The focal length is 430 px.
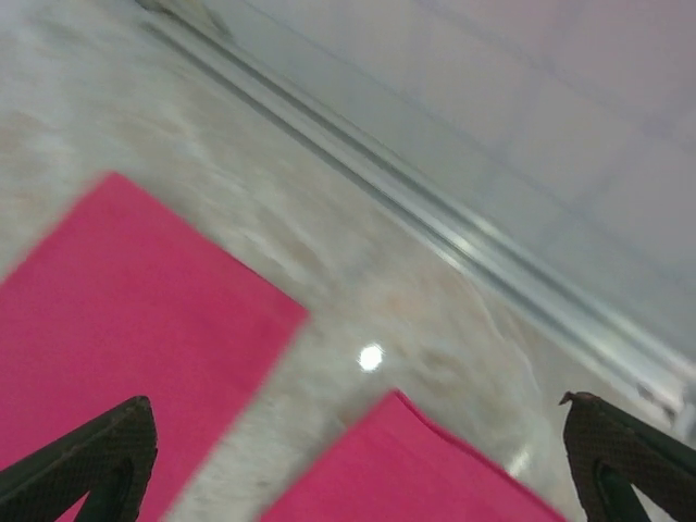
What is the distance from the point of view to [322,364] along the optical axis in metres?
0.286

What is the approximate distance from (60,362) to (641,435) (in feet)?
1.122

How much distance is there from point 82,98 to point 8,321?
204mm

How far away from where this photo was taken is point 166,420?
279 millimetres

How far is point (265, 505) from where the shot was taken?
25.9 centimetres

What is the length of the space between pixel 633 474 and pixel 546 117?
0.646 ft

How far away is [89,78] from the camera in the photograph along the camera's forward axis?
1.273 feet

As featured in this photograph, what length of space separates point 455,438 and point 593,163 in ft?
0.578

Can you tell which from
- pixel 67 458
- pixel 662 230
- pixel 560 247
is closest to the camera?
pixel 67 458

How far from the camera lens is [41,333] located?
30.5 centimetres

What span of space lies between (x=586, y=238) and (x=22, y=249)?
0.410 metres

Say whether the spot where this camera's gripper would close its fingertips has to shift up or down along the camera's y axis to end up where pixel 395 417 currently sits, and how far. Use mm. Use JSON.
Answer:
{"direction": "down", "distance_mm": 63}

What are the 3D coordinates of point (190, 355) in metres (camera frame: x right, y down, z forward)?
(-0.112, 0.064, 0.294)

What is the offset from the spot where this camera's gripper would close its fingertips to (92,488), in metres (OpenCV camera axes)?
(-0.047, 0.005, -0.021)

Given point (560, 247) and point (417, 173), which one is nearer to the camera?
point (560, 247)

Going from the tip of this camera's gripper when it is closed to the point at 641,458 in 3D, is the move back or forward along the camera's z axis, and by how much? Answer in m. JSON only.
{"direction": "back", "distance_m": 0.025}

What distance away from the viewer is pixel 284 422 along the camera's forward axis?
0.275 meters

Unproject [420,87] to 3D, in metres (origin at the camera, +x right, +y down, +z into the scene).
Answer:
(0.044, -0.115, 0.279)

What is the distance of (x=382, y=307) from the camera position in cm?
29.8

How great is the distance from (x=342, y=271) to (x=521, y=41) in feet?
0.583

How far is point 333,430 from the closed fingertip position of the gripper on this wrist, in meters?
0.191

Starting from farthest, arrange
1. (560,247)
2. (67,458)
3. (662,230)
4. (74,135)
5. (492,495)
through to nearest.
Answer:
(74,135), (560,247), (492,495), (662,230), (67,458)

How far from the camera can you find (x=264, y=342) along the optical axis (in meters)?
0.294

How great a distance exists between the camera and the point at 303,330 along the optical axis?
29.5 centimetres

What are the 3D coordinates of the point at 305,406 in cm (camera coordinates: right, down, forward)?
(-3.1, 9.4, 27.8)

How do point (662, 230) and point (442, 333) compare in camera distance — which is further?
point (442, 333)

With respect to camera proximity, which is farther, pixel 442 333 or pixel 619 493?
pixel 442 333
